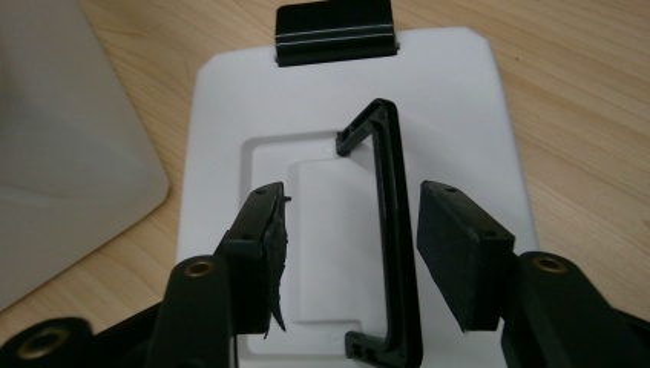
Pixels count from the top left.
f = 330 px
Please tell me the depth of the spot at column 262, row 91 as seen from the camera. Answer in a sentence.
The spot at column 262, row 91 appears at a camera distance of 198 millimetres.
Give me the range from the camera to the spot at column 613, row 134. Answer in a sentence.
From where the picture was taken, the spot at column 613, row 134 is about 184 millimetres away.
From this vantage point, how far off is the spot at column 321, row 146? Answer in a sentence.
The camera is separated from the spot at column 321, row 146 by 188 millimetres.
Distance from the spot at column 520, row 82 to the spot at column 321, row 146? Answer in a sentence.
The 3D distance between the spot at column 321, row 146 and the spot at column 520, row 82 comes to 128 millimetres.
